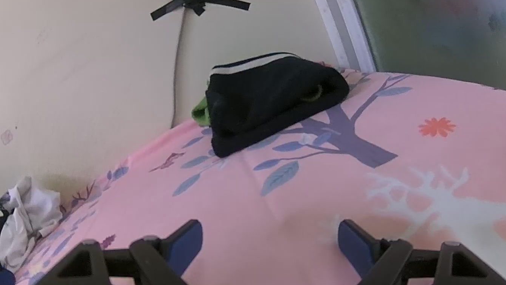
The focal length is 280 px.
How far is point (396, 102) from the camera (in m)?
0.278
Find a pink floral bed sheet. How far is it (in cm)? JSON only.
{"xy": [428, 162], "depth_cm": 18.0}
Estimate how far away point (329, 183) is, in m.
0.208
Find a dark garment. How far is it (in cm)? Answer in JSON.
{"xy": [256, 97], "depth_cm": 35.4}
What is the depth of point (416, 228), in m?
0.140
